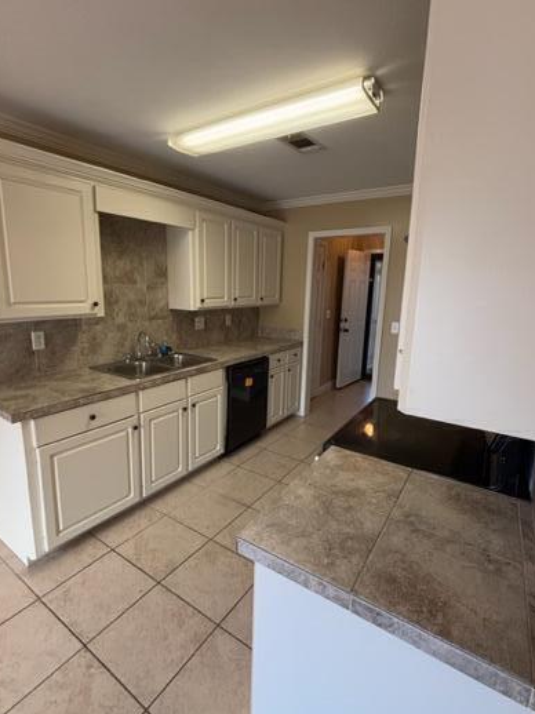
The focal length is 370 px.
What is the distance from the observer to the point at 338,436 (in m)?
1.59

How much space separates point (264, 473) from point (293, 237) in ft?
8.19

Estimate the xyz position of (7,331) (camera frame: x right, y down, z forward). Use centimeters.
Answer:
(-153, -15, 209)

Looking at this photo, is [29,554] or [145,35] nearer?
[145,35]

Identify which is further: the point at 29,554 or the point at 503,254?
the point at 29,554

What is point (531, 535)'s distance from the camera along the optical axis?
993 millimetres

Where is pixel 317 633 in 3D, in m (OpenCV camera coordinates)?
(0.12, 0.66, 0.89)

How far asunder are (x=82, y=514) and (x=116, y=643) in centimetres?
71

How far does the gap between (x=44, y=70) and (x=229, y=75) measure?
0.80 m

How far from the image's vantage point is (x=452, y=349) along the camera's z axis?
0.63m

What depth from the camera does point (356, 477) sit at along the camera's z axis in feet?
4.11

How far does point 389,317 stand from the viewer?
11.7 ft

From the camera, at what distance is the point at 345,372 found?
5631 millimetres

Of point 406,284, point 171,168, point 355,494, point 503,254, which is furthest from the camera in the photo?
point 171,168

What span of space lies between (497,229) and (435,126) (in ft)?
0.64

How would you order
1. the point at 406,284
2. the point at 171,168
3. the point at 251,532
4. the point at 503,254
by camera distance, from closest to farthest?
the point at 503,254, the point at 406,284, the point at 251,532, the point at 171,168

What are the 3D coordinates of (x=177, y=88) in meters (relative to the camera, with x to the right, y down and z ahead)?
(-0.43, -1.27, 1.70)

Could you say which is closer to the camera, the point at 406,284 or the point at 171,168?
the point at 406,284

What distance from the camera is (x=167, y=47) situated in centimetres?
141

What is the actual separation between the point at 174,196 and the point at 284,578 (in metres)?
2.58

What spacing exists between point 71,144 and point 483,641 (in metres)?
2.98

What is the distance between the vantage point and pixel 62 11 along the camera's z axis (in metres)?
1.21

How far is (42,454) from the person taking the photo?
5.90 ft
